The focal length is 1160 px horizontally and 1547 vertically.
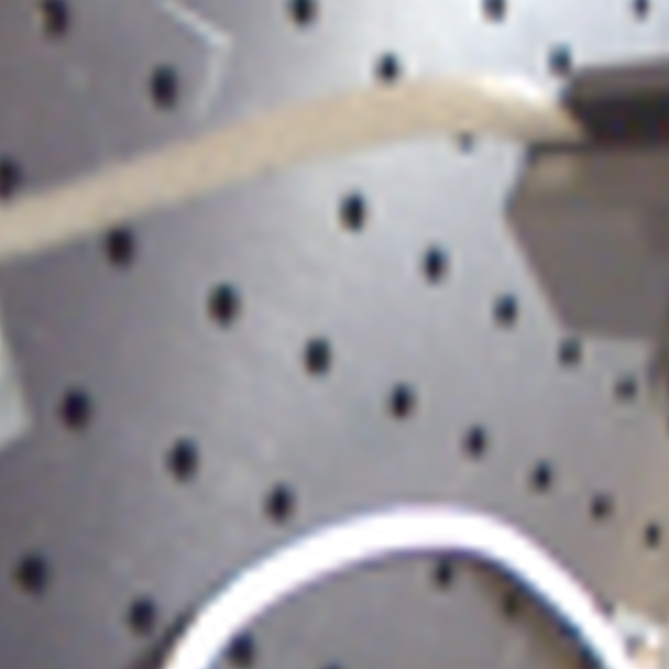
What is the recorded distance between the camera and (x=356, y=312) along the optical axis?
249 millimetres

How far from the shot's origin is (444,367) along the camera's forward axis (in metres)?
0.266

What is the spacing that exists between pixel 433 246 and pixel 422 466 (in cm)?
3.8

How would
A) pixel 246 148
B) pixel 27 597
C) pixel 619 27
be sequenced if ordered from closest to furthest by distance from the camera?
pixel 246 148, pixel 27 597, pixel 619 27

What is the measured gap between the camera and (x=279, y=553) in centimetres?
23.9

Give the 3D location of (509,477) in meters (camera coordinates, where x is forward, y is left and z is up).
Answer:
(0.280, -0.043, -0.026)

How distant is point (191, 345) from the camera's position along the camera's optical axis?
0.227 meters

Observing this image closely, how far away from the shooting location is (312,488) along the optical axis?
9.69 inches

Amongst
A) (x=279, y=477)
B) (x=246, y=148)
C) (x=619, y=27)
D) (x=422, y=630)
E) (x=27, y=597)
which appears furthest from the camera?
(x=619, y=27)

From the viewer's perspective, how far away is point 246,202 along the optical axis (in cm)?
23.1

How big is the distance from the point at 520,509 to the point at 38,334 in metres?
0.130

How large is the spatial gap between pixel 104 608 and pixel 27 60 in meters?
0.080

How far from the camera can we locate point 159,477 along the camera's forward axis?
224 mm

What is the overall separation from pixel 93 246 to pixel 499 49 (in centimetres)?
10.9

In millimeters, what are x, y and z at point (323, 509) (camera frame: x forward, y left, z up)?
(248, 2, -28)

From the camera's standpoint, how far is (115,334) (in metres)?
0.217

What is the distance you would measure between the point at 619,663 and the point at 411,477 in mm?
83

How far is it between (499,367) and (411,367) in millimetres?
27

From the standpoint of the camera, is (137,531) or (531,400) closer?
(137,531)

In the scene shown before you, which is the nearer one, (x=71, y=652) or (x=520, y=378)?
(x=71, y=652)

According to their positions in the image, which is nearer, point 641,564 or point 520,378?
point 520,378

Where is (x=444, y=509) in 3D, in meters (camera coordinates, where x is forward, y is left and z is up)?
(0.269, -0.026, -0.031)

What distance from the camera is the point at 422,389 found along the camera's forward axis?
262mm
